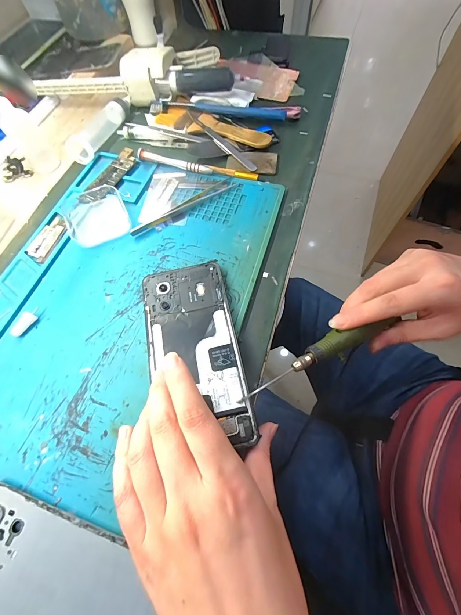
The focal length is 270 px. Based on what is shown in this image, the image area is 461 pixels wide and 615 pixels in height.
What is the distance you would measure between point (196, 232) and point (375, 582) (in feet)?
1.40

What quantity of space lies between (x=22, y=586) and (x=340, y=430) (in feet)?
1.28

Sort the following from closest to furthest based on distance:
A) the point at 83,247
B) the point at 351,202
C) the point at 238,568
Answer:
1. the point at 238,568
2. the point at 83,247
3. the point at 351,202

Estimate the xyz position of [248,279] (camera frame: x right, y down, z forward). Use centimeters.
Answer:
(1.7, -2.7, 26.3)

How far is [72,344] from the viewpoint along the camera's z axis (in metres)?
0.24

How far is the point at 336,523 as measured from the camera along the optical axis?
0.33 metres

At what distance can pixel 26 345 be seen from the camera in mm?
245

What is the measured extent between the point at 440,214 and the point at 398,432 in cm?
119.6

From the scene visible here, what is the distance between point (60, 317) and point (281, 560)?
250mm

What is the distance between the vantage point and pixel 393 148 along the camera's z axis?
120.8 centimetres

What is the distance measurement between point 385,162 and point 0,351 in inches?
58.36

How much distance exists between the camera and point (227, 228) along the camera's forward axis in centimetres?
29.1

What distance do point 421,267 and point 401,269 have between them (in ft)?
0.04

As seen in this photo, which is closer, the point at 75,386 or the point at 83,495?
the point at 83,495

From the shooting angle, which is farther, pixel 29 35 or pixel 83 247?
pixel 29 35

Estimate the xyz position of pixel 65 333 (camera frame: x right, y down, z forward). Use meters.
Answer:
(-0.149, 0.023, 0.249)

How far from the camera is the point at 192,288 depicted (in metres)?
0.25

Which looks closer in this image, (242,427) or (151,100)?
(242,427)

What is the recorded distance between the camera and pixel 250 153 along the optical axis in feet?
1.10

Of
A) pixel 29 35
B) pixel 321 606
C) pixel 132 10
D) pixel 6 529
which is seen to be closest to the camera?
pixel 6 529

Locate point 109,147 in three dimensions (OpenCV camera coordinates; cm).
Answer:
(-16.5, -21.8, 37.5)

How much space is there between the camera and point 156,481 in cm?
15.1

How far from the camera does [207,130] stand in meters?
0.35
